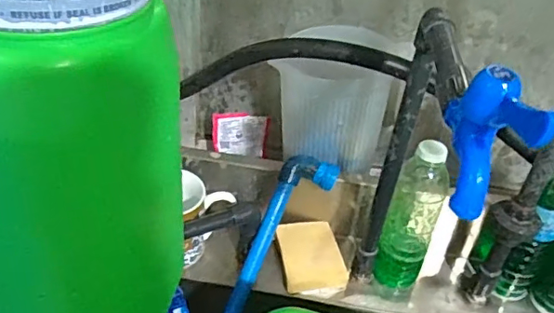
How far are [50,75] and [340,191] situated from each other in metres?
0.470

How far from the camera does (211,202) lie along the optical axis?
2.206 ft

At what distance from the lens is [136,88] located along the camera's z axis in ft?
1.147

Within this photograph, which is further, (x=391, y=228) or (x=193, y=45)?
(x=193, y=45)

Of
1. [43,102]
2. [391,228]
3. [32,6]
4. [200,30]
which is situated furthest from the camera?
[200,30]

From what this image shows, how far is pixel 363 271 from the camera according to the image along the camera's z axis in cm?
67.8

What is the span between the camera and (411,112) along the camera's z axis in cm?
52.8

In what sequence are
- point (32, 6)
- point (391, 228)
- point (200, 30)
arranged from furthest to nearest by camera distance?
point (200, 30) > point (391, 228) > point (32, 6)

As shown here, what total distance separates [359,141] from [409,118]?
0.158 meters

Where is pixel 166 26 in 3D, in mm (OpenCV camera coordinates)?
(-77, -91, 375)

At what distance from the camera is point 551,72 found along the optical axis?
697mm

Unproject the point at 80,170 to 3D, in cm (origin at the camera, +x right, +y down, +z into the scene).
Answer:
(-12.6, 0.9, 34.4)

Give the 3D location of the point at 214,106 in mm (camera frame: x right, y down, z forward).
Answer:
(-97, -77, 825)

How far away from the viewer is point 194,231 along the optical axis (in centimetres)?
62.4

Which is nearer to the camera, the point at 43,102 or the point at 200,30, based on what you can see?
the point at 43,102

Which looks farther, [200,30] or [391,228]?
[200,30]

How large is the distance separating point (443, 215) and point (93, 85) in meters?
0.550

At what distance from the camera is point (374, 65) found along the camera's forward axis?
2.010 feet

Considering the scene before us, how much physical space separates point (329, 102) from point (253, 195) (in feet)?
0.551

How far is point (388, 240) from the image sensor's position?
64.8cm

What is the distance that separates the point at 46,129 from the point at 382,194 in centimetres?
39.8

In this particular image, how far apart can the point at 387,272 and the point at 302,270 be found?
0.357 ft

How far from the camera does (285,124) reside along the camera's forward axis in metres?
0.702
